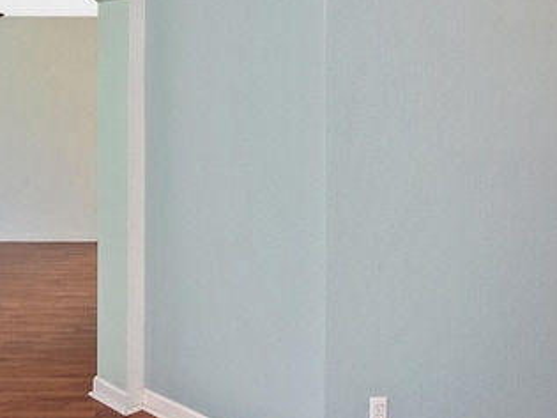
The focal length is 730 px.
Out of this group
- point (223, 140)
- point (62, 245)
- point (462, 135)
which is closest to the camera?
point (462, 135)

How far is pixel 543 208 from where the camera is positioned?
267cm

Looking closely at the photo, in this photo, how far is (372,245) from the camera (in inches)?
106

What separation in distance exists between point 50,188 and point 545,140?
7.28 meters

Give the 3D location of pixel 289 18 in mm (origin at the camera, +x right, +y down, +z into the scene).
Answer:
(42, -737, 2797)

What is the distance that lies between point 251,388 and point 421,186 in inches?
44.4

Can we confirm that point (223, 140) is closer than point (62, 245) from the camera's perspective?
Yes

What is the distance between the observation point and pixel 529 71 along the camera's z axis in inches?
104

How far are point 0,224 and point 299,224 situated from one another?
7.05m

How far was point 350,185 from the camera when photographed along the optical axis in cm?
267

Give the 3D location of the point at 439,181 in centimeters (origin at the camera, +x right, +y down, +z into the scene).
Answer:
(60, -10, 267)

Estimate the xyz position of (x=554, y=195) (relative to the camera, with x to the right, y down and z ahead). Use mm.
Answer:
(1025, -50, 2663)

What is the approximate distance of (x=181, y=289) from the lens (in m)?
3.44

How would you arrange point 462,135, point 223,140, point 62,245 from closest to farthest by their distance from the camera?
point 462,135 → point 223,140 → point 62,245

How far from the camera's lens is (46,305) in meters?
5.88

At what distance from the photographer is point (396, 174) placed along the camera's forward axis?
8.77 ft

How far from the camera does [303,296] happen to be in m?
2.81

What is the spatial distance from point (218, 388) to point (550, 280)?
1.50 meters

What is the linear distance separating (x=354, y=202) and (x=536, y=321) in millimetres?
815

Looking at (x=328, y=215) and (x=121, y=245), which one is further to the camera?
(x=121, y=245)

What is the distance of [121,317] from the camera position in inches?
146

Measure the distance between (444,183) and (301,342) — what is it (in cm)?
82

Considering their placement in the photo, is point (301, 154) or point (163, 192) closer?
point (301, 154)
